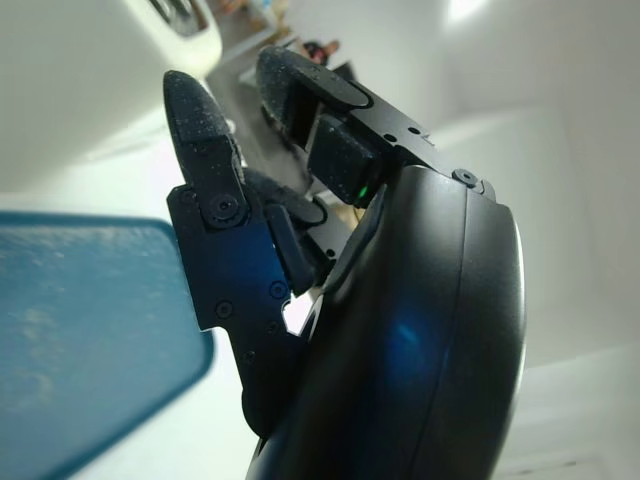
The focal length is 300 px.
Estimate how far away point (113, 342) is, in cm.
22.4
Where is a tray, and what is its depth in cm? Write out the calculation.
Pixel: (80, 330)
Endpoints: (107, 218), (107, 446)
Apparent size = 446 - 218 = 228 px
Physical size ≈ 16.8 cm
Depth = focal length × physical size / apparent size = 300 × 16.8 / 228 = 22.1 cm
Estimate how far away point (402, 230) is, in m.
0.06
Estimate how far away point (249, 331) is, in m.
0.07
